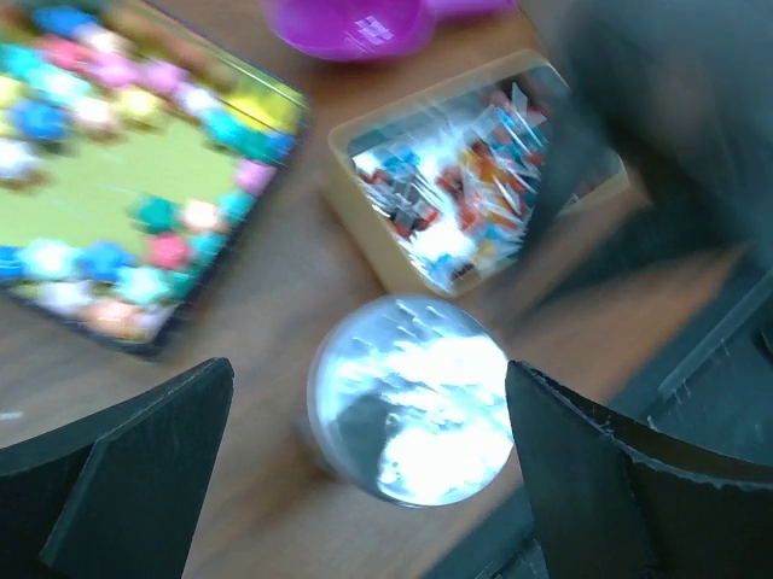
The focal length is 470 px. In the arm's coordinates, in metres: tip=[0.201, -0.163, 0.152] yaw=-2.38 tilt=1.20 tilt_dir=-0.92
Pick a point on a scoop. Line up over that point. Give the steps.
Scoop: at (342, 30)
Spot straight below the gripper: (346, 387)
Error right in the image ≈ 0.002 m
Error up in the image ≈ 0.263 m
Image right, in the arm's axes = (cos(yaw), sin(yaw)) = (cos(-2.38), sin(-2.38)) = (-0.724, -0.690)
Image up, in the arm's axes = (-sin(yaw), cos(yaw)) = (0.690, -0.724)
Move = error right × image right + error up × image up = 0.002 × (-0.724, -0.690) + 0.263 × (0.690, -0.724) = (0.180, -0.192) m
New position = tip + move = (0.201, -0.163) + (0.180, -0.192) = (0.381, -0.355) m
Length of the move = √(0.180² + (-0.192)²) = 0.263 m
Lined up before moving (within 0.02 m)? 0.263 ≥ 0.02, so no
